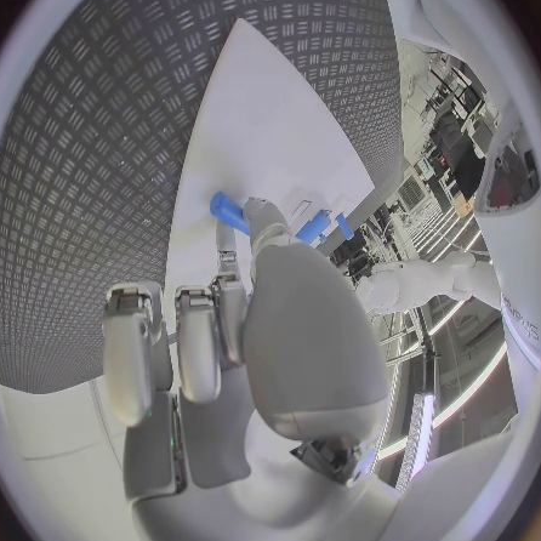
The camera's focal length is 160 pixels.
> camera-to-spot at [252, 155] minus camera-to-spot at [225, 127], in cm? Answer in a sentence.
The spot at [252, 155] sits deeper in the scene than the spot at [225, 127], by 2.5 cm.
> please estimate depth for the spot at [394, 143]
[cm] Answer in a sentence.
By my estimate, the spot at [394, 143] is 19.9 cm from the camera.
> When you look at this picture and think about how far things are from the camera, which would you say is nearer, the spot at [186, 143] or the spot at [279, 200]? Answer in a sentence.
Between the spot at [186, 143] and the spot at [279, 200], the lens is nearest to the spot at [186, 143].
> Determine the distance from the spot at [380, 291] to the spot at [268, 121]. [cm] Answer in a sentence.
The Euclidean distance from the spot at [380, 291] to the spot at [268, 121] measures 41.3 cm.
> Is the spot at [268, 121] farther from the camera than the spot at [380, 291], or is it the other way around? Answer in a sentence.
Between the spot at [268, 121] and the spot at [380, 291], the one lying at greater depth is the spot at [380, 291].
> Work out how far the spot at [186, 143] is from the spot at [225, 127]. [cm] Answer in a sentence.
The segment joining the spot at [186, 143] and the spot at [225, 127] has a length of 2.3 cm.
